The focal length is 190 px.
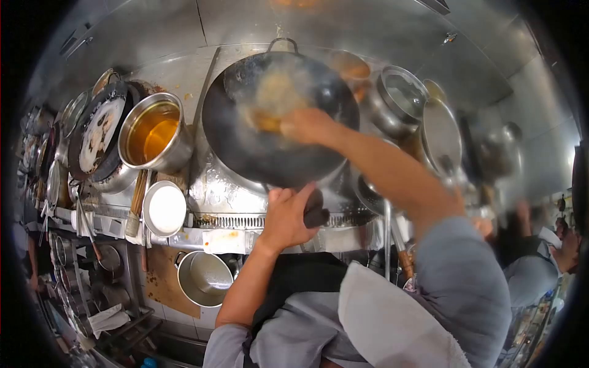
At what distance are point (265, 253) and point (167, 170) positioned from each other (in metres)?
0.429

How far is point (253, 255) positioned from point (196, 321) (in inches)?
53.74

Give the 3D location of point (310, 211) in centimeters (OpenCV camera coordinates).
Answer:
(2.2, 4.5, 36.9)

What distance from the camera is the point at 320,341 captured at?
162 millimetres

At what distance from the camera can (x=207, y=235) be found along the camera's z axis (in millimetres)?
533

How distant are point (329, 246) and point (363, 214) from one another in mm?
193

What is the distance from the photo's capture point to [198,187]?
2.010ft

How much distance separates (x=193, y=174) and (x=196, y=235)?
8.92 inches

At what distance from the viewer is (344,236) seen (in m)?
0.598

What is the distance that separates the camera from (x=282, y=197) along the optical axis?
0.390 m

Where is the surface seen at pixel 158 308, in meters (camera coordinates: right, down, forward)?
(-1.219, 1.044, 1.026)

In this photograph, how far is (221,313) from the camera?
0.305 meters

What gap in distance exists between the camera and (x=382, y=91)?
67.3cm

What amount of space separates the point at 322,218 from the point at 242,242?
12.00 inches

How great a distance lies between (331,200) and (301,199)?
333 mm

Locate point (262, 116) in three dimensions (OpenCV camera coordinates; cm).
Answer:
(-11.4, -22.2, 54.7)

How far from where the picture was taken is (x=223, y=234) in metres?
0.545

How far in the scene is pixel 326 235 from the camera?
1.956 ft
